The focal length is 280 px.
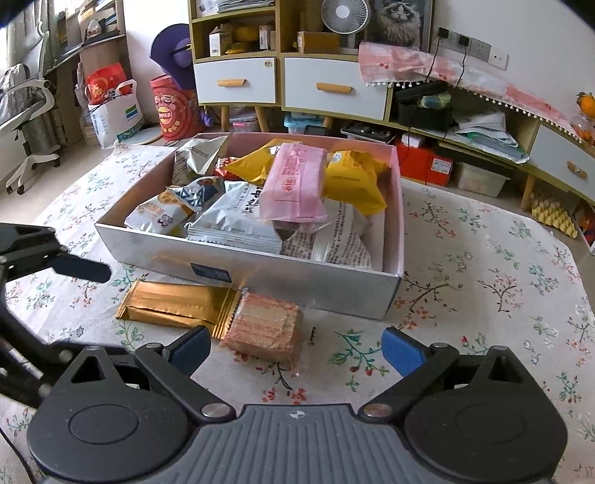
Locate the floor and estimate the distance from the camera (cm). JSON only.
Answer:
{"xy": [80, 162], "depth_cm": 119.8}

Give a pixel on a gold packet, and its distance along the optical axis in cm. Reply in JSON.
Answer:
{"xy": [178, 303], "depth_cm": 18.0}

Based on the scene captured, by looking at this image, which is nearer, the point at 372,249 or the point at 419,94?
the point at 372,249

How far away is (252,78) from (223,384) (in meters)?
1.024

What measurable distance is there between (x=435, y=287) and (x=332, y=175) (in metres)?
0.126

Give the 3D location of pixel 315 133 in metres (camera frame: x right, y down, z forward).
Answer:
(0.056, -0.444, 0.873)

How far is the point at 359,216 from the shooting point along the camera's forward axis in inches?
7.90

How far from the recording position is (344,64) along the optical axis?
717mm

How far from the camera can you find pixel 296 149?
189mm

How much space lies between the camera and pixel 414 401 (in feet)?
0.187

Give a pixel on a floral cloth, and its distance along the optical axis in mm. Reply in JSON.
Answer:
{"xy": [483, 298], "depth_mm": 197}

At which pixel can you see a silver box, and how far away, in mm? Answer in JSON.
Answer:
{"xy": [316, 286], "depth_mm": 171}

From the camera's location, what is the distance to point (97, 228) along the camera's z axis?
0.638ft

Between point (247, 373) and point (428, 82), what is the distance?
3.036ft

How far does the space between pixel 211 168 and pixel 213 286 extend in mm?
137

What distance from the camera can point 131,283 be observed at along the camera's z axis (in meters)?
0.210

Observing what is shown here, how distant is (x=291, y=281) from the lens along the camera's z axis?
173 millimetres

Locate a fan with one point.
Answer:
[345,14]

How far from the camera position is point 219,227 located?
176mm

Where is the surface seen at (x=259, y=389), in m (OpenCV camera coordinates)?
(-0.024, 0.075, 0.151)

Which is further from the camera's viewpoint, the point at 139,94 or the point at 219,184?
the point at 139,94

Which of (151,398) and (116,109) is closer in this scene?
(151,398)
